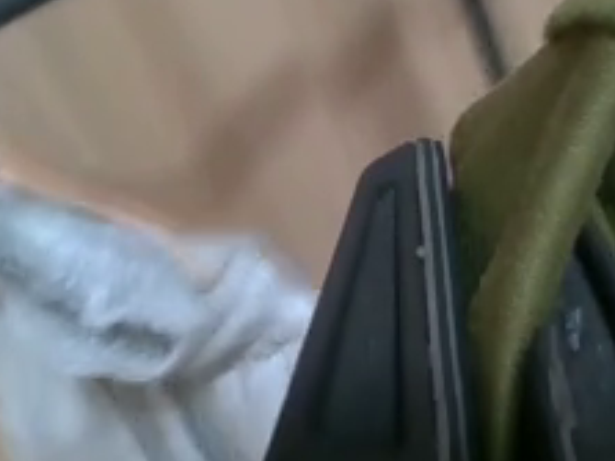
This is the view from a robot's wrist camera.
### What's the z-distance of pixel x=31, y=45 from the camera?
Close to 0.655 m.

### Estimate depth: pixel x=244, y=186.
0.786 m or so.

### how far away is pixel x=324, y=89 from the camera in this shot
Depth: 0.817 m.

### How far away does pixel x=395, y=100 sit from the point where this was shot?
Its depth is about 0.873 m.

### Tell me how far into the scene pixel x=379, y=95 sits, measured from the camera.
Close to 0.857 m.

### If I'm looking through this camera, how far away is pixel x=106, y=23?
Depth: 0.683 m.

